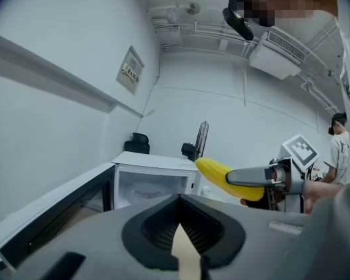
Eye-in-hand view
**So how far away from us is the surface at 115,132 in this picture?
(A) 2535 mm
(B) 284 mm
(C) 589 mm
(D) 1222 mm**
D

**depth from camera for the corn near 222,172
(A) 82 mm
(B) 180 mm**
B

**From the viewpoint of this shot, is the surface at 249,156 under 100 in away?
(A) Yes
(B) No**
A

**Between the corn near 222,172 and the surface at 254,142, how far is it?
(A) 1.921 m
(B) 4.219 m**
A

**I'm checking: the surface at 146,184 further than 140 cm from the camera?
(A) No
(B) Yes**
A

